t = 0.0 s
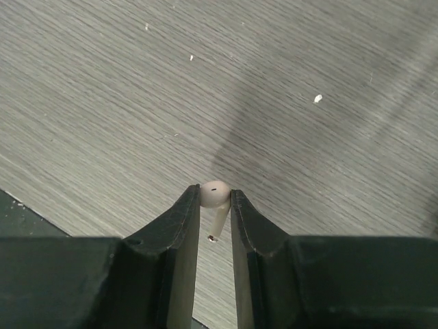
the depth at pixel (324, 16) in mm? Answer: 145 mm, roughly.
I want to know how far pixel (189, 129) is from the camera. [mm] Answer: Pixel (189, 129) sits about 177 mm away.
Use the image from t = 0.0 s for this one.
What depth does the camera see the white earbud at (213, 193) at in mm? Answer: Depth: 143 mm.
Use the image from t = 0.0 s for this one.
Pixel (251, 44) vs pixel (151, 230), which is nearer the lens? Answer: Pixel (151, 230) is nearer.
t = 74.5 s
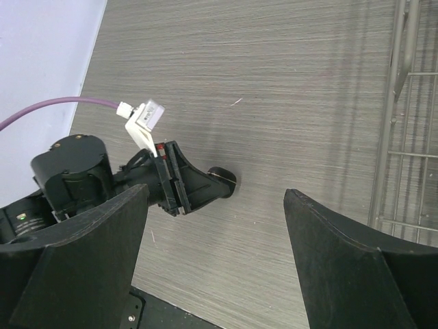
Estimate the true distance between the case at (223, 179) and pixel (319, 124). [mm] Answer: Estimated: 172 mm.
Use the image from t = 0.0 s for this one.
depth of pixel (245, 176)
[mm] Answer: That's 177 mm.
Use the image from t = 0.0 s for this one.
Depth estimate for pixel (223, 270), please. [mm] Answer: Approximately 198 mm.
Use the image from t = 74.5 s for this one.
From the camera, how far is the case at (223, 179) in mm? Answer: The depth is 422 mm.
